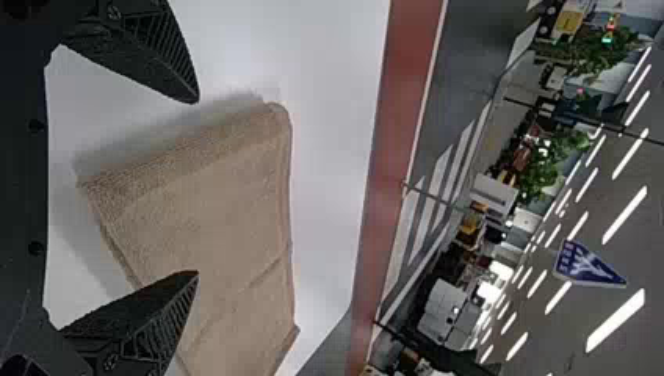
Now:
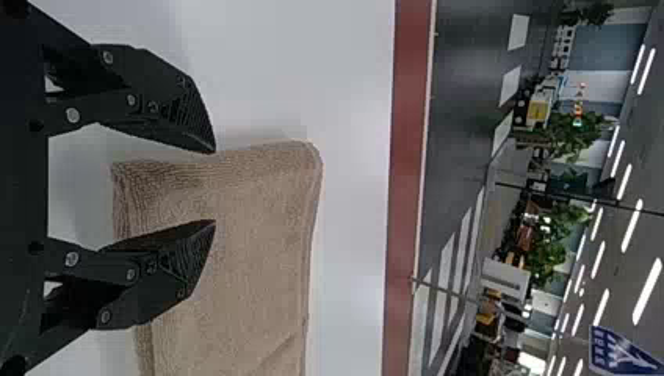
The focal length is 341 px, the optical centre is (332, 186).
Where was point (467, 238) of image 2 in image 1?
[464, 153]
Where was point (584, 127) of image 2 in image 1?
[613, 45]
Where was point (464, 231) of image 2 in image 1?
[462, 145]
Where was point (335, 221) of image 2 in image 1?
[316, 64]
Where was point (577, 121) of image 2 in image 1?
[607, 37]
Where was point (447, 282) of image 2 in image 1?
[437, 191]
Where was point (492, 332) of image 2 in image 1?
[471, 241]
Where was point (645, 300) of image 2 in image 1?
[620, 223]
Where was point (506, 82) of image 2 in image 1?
out of view
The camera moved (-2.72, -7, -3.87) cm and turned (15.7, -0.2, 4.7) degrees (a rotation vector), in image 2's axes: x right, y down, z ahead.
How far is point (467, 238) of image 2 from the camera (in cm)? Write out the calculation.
Match in image 1: (464, 153)
Lens distortion: small
Without the rotation = (464, 153) rotated by (-15.7, 0.2, -4.7) degrees = (467, 236)
Parallax in y = 236 - 238 = -2 px, too small to triangulate
Estimated depth ≈ 563.9 cm
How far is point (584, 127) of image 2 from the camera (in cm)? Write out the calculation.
Match in image 1: (613, 45)
Lens distortion: small
Without the rotation = (613, 45) rotated by (-15.7, 0.2, -4.7) degrees = (585, 125)
Parallax in y = 125 - 127 = -2 px, too small to triangulate
Estimated depth ≈ 771.0 cm
